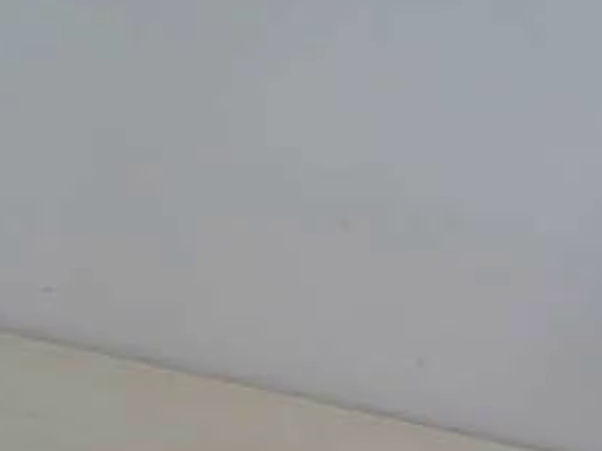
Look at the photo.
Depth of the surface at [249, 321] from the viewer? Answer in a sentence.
The surface at [249, 321] lies at roughly 684 mm from the camera.
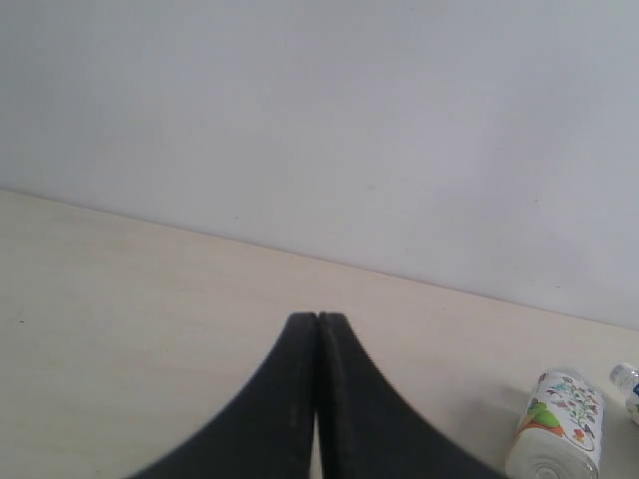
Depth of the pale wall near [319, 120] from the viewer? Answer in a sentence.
The pale wall near [319, 120] lies at roughly 619 mm from the camera.
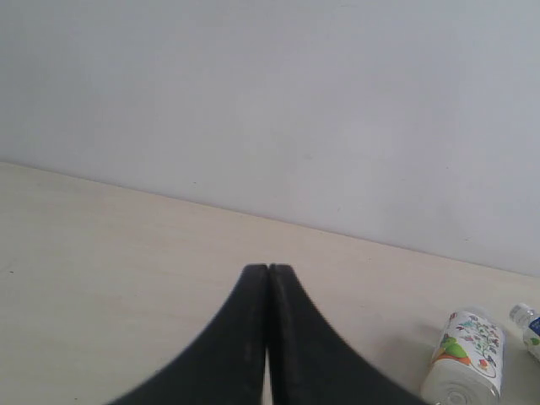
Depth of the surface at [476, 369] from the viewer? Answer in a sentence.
The surface at [476, 369] lies at roughly 384 mm from the camera.
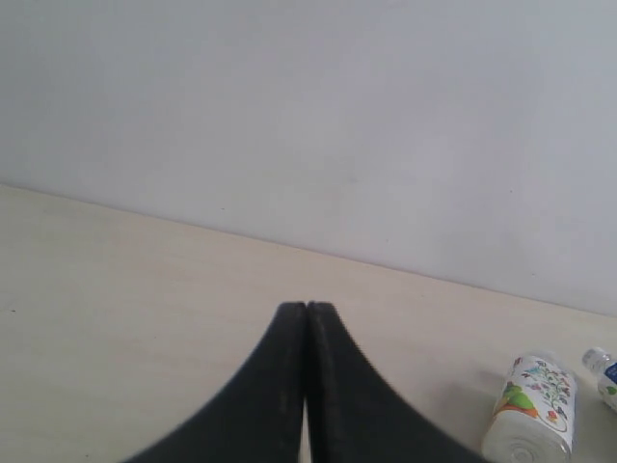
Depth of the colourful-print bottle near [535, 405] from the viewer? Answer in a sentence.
The colourful-print bottle near [535, 405] lies at roughly 404 mm from the camera.
